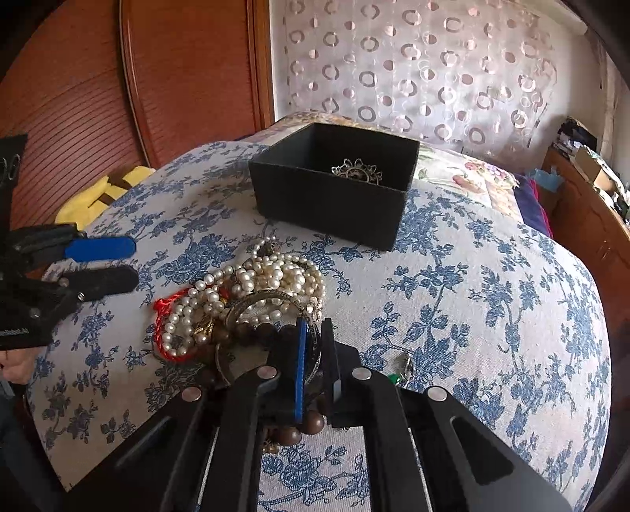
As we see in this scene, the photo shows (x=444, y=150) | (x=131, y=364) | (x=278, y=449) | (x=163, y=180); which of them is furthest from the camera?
(x=444, y=150)

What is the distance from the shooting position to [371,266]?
0.179m

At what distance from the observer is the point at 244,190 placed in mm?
256

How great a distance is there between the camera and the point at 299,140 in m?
0.236

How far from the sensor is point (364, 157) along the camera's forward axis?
0.252m

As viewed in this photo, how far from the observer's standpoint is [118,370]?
4.72 inches

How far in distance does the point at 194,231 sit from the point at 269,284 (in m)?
0.115

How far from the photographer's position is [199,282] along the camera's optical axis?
0.161 meters

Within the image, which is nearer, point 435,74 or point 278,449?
point 278,449

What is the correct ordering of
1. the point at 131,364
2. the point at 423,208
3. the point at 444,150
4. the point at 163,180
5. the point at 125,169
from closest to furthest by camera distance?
1. the point at 131,364
2. the point at 423,208
3. the point at 163,180
4. the point at 125,169
5. the point at 444,150

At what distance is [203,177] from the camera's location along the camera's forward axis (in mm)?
288

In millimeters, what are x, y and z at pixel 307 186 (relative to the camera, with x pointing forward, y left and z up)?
(174, 5, 59)

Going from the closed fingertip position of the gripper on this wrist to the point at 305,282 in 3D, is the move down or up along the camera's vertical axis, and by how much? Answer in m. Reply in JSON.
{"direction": "up", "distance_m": 0.025}

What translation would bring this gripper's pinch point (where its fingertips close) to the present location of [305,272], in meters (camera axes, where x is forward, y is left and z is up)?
(0.042, 0.007, 0.032)

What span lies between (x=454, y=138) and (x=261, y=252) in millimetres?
2046

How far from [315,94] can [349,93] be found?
310 millimetres

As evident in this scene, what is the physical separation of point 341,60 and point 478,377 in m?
2.186

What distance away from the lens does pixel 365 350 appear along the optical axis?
0.137 m

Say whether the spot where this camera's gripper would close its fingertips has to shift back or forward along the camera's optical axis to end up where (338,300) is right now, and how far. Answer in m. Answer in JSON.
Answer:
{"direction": "forward", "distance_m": 0.031}

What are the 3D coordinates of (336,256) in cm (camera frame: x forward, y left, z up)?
(18.7, -1.7, 0.7)

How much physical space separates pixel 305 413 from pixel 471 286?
0.503 feet

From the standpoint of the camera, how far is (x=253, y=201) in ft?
0.790

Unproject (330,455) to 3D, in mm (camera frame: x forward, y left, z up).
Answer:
(97, -8, -98)

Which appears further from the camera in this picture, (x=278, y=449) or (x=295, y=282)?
(x=295, y=282)

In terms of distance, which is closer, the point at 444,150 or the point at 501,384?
the point at 501,384

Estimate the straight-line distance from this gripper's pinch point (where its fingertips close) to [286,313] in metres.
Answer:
0.028

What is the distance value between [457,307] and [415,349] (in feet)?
0.162
